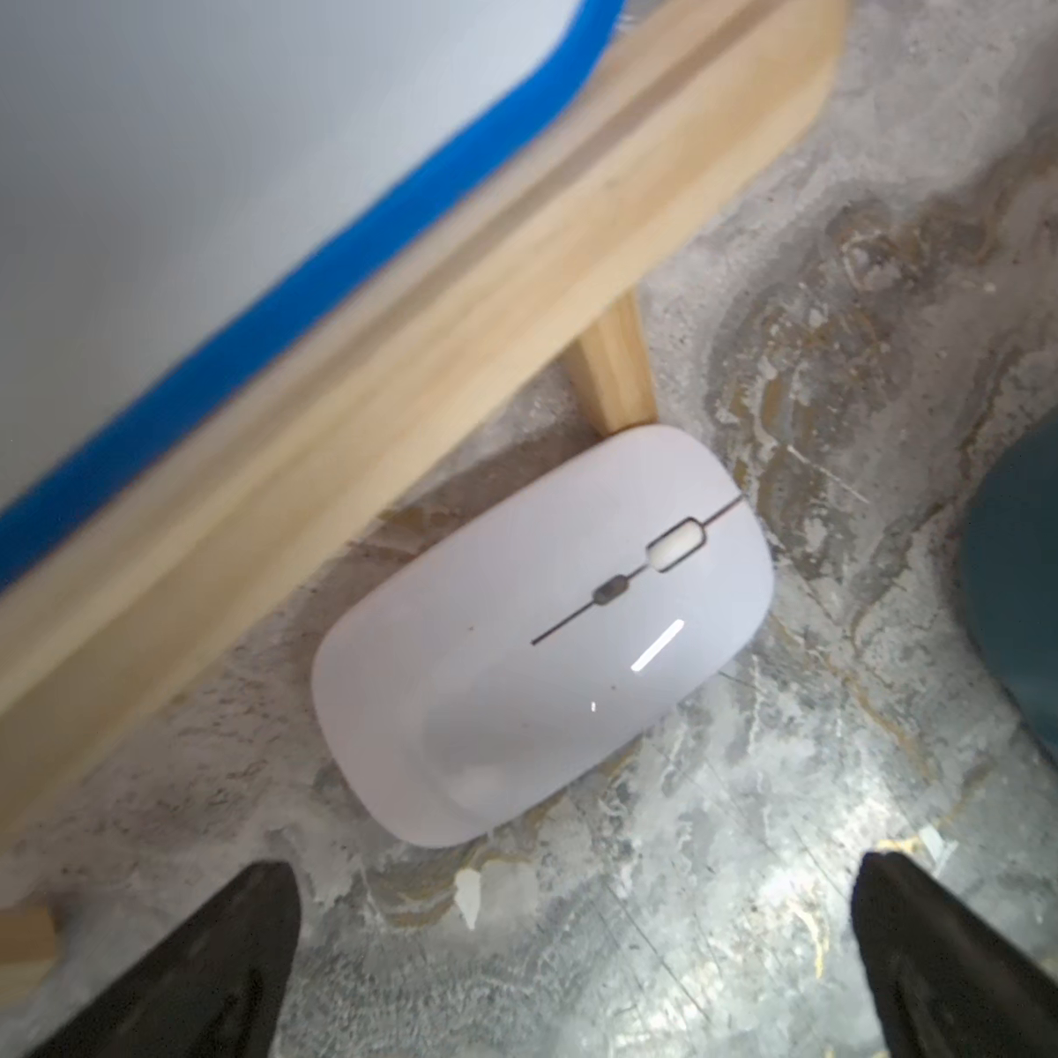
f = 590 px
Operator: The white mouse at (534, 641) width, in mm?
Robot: In reality, the white mouse at (534, 641) is 55 mm wide.
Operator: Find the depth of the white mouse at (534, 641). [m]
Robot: The range from the camera to the white mouse at (534, 641) is 0.123 m.
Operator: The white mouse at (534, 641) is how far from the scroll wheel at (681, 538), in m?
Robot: Taking depth into account, the scroll wheel at (681, 538) and the white mouse at (534, 641) are 0.038 m apart.
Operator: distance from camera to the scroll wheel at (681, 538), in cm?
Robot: The scroll wheel at (681, 538) lies at roughly 13.0 cm from the camera.
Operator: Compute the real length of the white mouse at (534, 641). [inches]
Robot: The longest measurement of the white mouse at (534, 641) is around 4.1 in.
